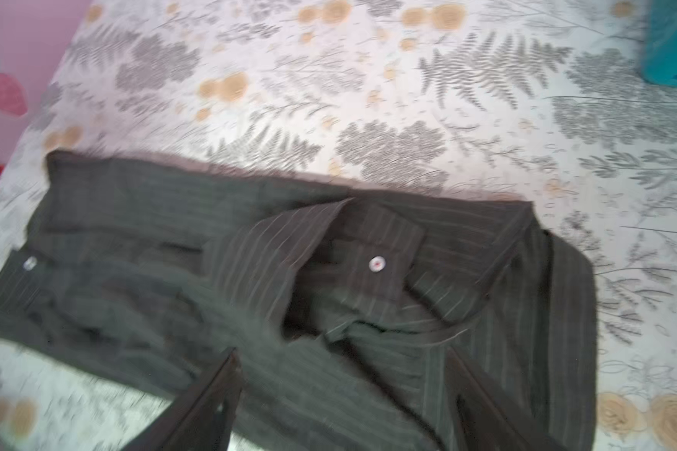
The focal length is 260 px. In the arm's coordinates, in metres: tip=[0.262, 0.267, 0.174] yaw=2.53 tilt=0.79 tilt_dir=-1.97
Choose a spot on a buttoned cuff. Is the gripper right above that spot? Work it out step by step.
Buttoned cuff: pixel (377, 264)
Where the gripper would land: (373, 326)
Gap right in the image ≈ 0.005 m
Gap up in the image ≈ 0.050 m
Image right, in the arm's axes = (cos(yaw), sin(yaw)) = (cos(2.53), sin(2.53)) = (-0.819, 0.574)
Image up, in the arm's axes = (-sin(yaw), cos(yaw)) = (-0.574, -0.819)
Move = gap right × image right + gap up × image up = 0.005 × (-0.819, 0.574) + 0.050 × (-0.574, -0.819) = (-0.033, -0.038) m
Target = tip + move = (0.262, 0.267) + (-0.033, -0.038) = (0.229, 0.229) m
Distance to move = √((-0.033)² + (-0.038)²) = 0.050 m
Lined up (within 0.02 m)? 0.050 ≥ 0.02, so no
